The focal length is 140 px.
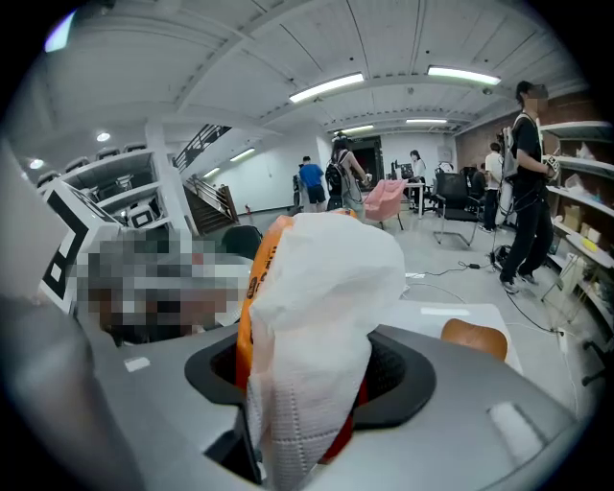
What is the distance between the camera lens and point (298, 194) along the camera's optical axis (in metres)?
3.722

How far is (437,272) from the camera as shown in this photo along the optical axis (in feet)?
3.832

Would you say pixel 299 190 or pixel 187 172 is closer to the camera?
pixel 299 190

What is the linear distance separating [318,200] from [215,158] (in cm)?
463.6

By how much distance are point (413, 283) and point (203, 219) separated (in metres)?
5.245

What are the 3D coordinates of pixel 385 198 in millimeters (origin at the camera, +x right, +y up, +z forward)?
(1256, 843, 2118)

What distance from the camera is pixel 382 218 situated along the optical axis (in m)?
2.104

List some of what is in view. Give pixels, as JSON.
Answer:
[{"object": "tissue", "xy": [317, 308]}]

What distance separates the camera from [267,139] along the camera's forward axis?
4.039 meters

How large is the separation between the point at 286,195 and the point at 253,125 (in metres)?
2.361

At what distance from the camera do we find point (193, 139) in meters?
3.918

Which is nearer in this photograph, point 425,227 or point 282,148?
point 425,227

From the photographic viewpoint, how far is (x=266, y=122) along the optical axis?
270.9 cm

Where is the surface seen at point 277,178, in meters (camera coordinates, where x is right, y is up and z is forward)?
(-1.012, 2.409, 4.572)

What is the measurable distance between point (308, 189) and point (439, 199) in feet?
8.711

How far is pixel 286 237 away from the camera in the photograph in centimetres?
9.5

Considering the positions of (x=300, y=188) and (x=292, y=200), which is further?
(x=292, y=200)

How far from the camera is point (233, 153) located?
4.496 metres
